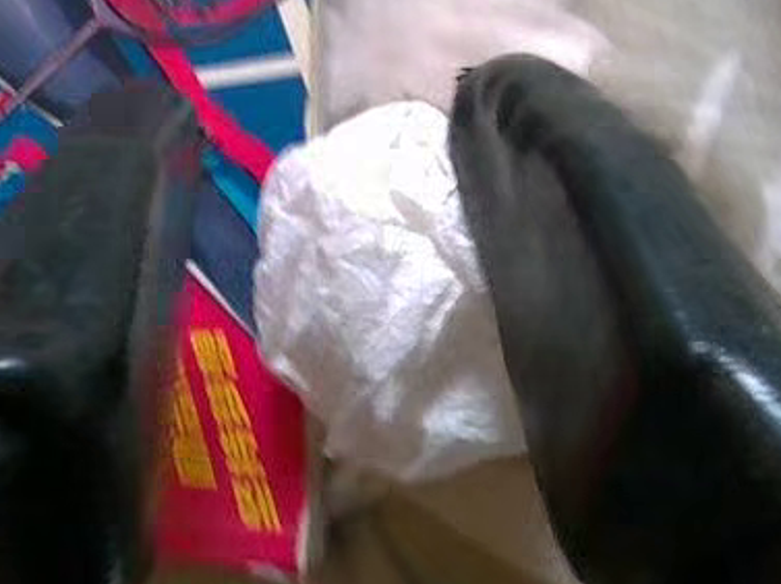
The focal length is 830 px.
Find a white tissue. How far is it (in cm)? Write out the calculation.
Pixel: (371, 297)
Endpoints: (328, 132), (413, 481)
Apparent size = √((413 − 328)² + (481 − 132)²) = 359 px
True size ≈ 4.5 cm
Depth = focal length × true size ÷ apparent size = 830 × 4.5 ÷ 359 = 10.4 cm
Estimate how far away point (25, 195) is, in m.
0.067
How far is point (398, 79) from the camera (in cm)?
11.3
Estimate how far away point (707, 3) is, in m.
0.110
